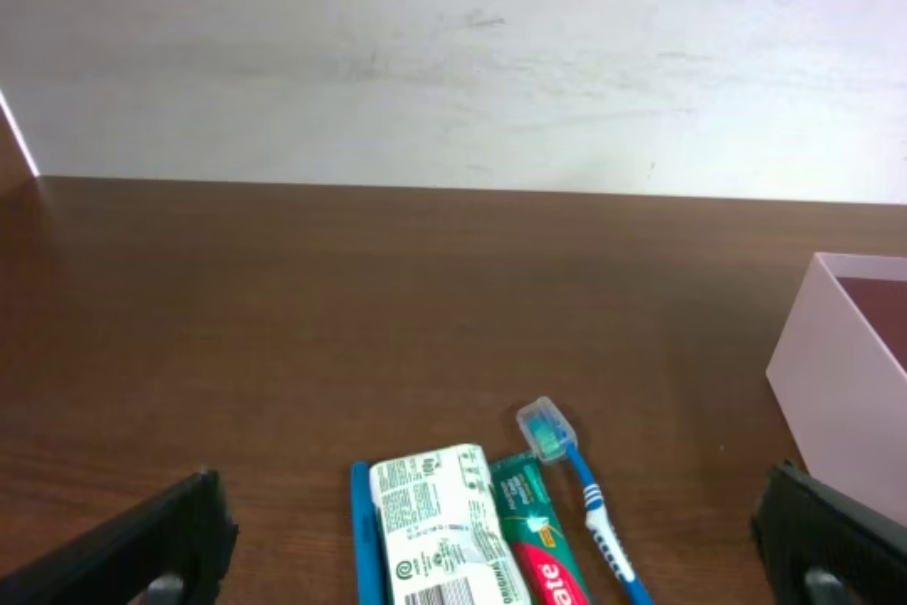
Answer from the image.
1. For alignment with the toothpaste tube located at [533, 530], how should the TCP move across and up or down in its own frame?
0.016 meters to the right, 0.129 meters down
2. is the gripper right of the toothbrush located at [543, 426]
no
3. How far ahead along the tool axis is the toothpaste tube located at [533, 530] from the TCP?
0.107 meters
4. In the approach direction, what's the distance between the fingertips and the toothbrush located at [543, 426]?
0.172 meters
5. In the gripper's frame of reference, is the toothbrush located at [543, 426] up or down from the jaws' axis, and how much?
0.122 meters down
